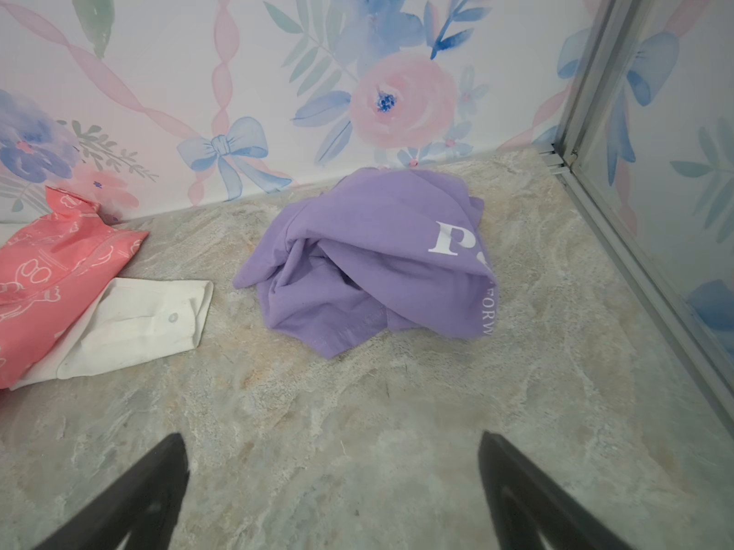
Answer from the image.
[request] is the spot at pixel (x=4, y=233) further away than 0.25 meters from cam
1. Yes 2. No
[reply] 1
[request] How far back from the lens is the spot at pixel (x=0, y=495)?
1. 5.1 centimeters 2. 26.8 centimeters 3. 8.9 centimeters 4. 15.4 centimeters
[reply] 2
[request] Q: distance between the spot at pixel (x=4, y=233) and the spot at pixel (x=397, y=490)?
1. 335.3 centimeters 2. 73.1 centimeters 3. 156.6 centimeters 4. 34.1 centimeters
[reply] 2
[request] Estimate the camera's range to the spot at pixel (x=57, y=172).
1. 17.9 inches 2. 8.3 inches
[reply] 1
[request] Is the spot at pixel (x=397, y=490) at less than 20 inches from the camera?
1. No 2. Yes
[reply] 2
